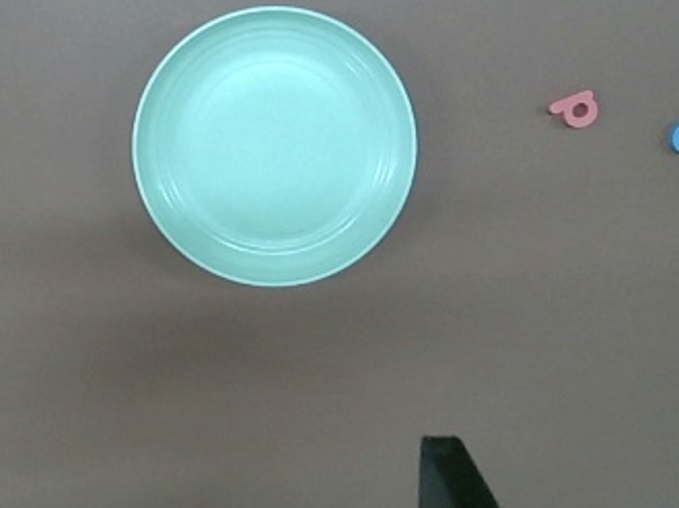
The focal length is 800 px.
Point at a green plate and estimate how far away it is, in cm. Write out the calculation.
Position in the image: (274, 144)
Edge pixels: (132, 147), (416, 147)
Apparent size = 416 - 132 = 284 px
Actual size ≈ 19.8 cm
Depth = focal length * actual size / apparent size = 800 * 19.8 / 284 = 55.8 cm
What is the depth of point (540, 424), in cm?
61.1
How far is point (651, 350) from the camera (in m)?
0.60
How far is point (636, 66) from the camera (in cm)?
57.2
